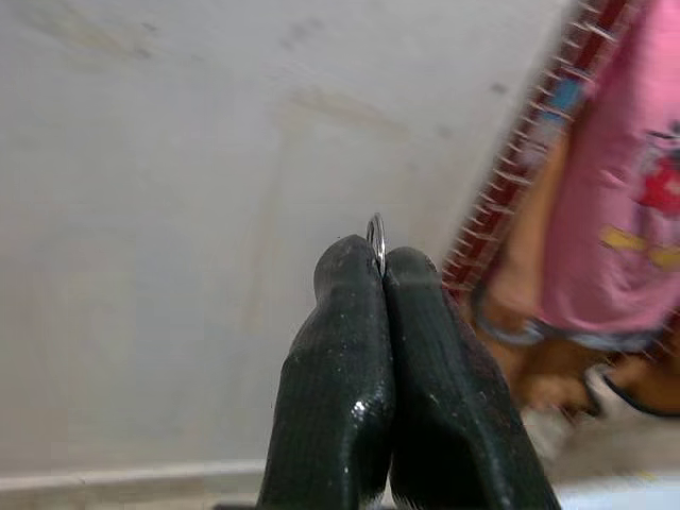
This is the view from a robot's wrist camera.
Query: Where along the depth axis is pixel <115, 485>, counting from the camera? Report lengths in mm. Roughly is fine. Just the number.
Result: 783
Query: I want to know how far pixel <247, 58> is from the camera. Report lengths in mm. Roughly is fine. Just the number.
Result: 429
Query: Given pixel <182, 115> and pixel <652, 389>, return the one farther from the camera.
Result: pixel <652, 389>
